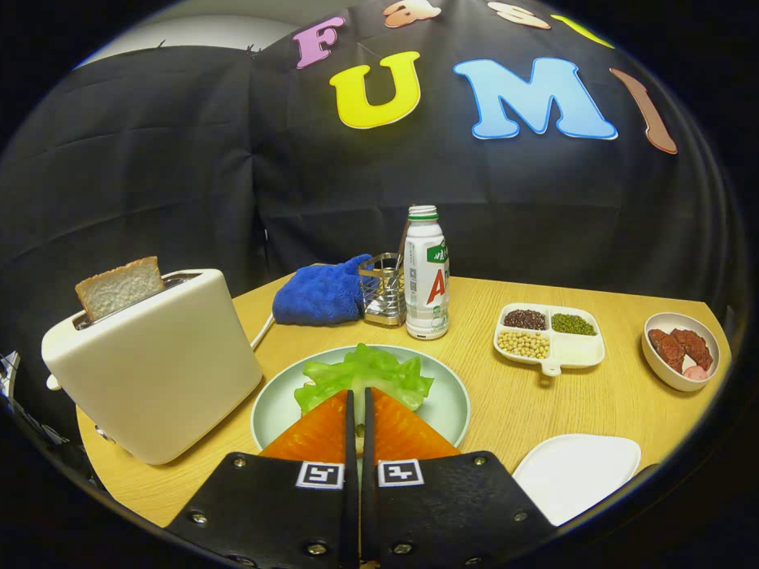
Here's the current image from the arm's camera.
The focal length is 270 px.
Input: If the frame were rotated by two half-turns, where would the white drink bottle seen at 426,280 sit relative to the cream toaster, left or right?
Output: Right
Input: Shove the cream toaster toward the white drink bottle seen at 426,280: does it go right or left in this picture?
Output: Right
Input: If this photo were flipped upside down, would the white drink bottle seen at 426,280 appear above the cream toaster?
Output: No
